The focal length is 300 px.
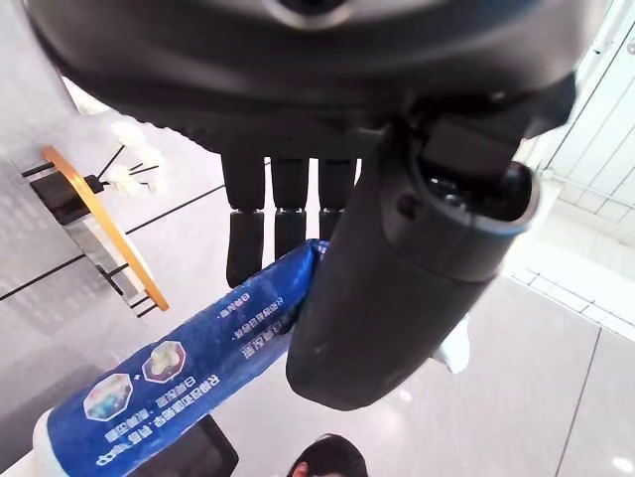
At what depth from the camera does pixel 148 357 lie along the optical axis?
0.099 meters

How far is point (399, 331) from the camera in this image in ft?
0.208

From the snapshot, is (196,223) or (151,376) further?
(196,223)

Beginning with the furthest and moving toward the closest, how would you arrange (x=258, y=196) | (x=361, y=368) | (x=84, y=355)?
(x=84, y=355) > (x=258, y=196) > (x=361, y=368)

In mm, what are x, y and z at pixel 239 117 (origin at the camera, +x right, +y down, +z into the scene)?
(-14, -24, 55)

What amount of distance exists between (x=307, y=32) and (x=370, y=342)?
5.9 cm

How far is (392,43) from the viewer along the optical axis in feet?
0.140

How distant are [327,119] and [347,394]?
0.067 meters

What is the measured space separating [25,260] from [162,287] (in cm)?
25.0

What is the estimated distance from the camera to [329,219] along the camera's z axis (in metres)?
0.141

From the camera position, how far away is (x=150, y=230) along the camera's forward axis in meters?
0.560

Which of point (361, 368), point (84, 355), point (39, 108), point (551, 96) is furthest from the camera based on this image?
point (84, 355)

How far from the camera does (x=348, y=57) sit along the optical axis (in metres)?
0.044

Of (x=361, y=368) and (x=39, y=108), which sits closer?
(x=361, y=368)

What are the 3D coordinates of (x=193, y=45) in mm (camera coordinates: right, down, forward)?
(-18, -31, 45)

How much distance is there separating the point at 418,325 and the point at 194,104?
59 millimetres

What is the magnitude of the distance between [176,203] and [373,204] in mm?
595

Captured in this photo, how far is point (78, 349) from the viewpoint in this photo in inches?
21.13

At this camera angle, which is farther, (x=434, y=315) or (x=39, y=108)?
(x=39, y=108)

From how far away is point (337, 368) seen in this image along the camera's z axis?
0.076 meters

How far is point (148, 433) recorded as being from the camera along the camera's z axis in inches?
3.66

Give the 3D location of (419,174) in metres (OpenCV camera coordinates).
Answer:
(0.017, -0.013, 0.052)
